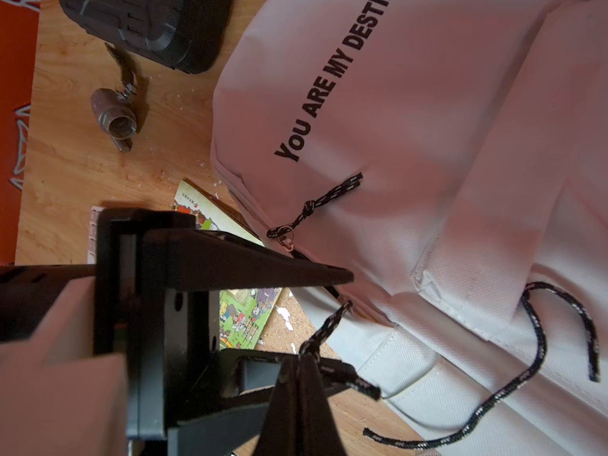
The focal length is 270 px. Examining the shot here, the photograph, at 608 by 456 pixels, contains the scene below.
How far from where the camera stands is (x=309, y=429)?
6.5 cm

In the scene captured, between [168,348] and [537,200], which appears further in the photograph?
[537,200]

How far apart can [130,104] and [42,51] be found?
33.0cm

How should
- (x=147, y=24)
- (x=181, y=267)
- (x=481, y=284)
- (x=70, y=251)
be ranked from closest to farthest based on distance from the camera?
1. (x=181, y=267)
2. (x=481, y=284)
3. (x=147, y=24)
4. (x=70, y=251)

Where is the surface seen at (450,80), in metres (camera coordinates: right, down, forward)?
(0.098, -0.093, 0.178)

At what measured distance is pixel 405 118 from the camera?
0.181 metres

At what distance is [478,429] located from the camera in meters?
0.146

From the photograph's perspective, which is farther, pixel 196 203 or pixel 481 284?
pixel 196 203

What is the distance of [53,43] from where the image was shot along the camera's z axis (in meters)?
0.479

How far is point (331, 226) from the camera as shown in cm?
18.0

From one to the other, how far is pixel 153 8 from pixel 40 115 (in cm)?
43.5

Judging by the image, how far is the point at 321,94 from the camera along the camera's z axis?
0.204m

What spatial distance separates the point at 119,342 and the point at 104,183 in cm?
43.0

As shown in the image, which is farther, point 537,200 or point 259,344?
point 259,344

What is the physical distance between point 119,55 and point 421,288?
1.640ft

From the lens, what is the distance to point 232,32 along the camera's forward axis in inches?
12.07

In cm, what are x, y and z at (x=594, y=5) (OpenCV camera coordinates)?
(16.6, -11.9, 15.3)

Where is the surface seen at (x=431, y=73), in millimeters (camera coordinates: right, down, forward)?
(88, -100, 183)

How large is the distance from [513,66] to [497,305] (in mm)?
140

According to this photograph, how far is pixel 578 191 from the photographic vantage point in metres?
0.151

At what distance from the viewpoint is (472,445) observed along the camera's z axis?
0.486 ft

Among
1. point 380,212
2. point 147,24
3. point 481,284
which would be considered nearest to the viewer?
point 481,284

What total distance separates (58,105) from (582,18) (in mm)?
703
